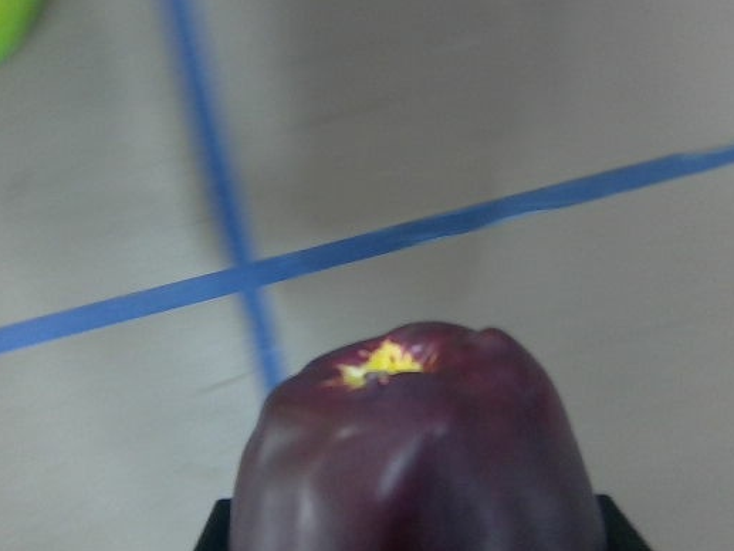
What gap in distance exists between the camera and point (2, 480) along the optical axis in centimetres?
25.3

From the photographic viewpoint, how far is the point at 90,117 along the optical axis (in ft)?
0.720

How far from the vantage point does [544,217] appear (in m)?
0.253

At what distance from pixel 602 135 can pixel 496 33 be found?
0.183 ft

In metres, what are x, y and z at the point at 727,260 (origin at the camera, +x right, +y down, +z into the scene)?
(0.146, -0.006, 0.269)

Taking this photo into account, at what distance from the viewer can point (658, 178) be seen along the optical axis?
25.4cm

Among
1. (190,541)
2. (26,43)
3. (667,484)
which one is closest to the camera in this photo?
(26,43)

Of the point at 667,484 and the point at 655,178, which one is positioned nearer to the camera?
the point at 655,178

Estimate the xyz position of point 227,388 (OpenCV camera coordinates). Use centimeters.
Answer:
(-5.4, 4.4, 25.6)

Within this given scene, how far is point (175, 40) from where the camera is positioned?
216mm

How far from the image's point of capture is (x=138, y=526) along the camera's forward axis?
26.9 centimetres

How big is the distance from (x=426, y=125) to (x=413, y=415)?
0.146m

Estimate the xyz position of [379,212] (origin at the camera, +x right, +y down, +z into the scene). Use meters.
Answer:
(0.005, -0.023, 0.243)

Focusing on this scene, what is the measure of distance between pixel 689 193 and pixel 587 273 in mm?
49

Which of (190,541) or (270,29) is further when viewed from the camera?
(190,541)

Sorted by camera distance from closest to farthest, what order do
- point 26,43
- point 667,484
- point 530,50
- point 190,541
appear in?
point 26,43 → point 530,50 → point 190,541 → point 667,484

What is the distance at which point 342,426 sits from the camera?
0.373 ft

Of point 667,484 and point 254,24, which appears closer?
point 254,24

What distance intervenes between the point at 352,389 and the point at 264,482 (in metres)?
0.023

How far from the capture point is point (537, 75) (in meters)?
0.236

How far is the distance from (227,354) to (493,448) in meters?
0.156

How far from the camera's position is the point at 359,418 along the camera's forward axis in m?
0.114

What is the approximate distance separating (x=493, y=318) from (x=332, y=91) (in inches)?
4.24
